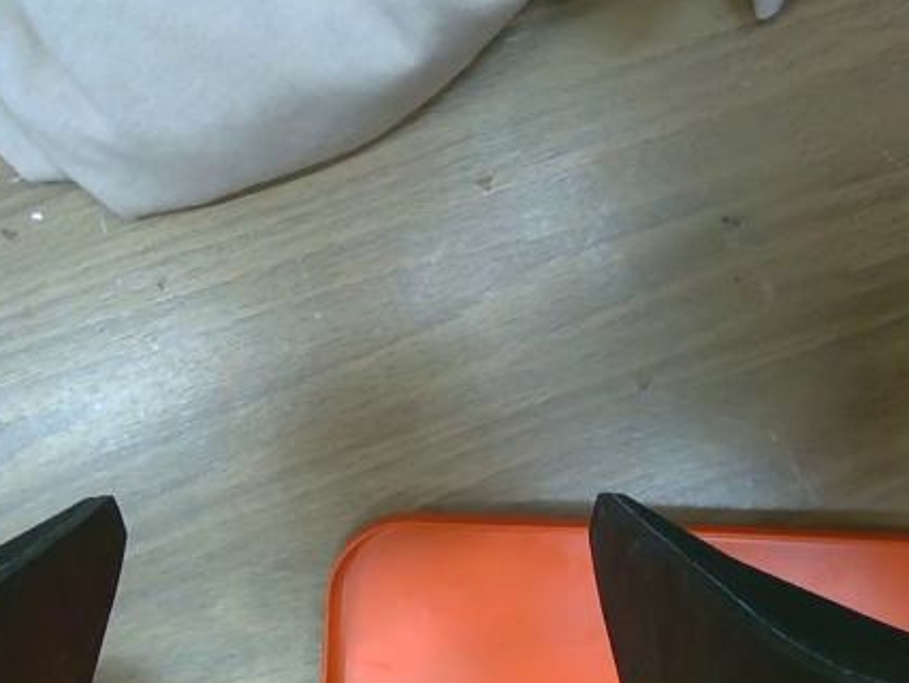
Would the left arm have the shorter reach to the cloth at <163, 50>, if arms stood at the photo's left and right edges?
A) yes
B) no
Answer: A)
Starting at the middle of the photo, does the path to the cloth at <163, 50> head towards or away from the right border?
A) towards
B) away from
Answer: B)
